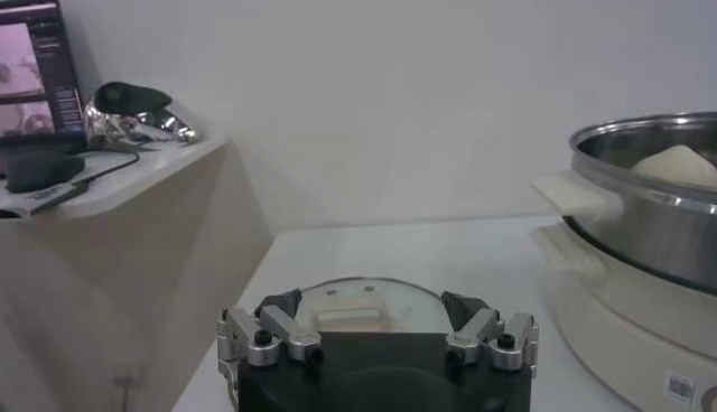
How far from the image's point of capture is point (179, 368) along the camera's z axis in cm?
93.9

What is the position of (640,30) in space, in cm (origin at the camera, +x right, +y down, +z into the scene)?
(43.4, -27.4, 56.5)

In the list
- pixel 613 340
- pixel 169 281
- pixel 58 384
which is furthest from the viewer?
pixel 58 384

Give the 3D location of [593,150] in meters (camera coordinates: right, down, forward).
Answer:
(0.256, -0.063, 0.402)

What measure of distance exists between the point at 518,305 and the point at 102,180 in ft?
1.807

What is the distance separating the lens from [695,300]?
25.8 cm

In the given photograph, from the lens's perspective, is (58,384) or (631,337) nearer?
(631,337)

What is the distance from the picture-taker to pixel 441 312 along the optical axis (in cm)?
47.3

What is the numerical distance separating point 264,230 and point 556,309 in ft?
1.787

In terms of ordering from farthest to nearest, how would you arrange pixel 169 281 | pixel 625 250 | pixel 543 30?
pixel 169 281, pixel 543 30, pixel 625 250

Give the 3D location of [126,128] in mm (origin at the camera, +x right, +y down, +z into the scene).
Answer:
(-396, -134, 617)

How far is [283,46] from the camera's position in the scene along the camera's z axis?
0.622 m

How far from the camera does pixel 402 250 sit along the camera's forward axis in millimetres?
633

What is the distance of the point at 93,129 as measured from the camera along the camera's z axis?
0.634 metres

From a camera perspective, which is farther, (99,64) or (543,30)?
(99,64)

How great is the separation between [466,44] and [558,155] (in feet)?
0.840

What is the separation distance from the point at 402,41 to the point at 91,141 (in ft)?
1.855

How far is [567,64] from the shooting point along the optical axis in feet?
1.950

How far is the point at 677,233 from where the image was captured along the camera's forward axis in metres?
0.254

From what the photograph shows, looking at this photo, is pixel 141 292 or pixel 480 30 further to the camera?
pixel 141 292

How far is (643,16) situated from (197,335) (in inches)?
42.33

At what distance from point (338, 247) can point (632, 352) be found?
0.444 m

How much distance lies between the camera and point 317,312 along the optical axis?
0.412 metres
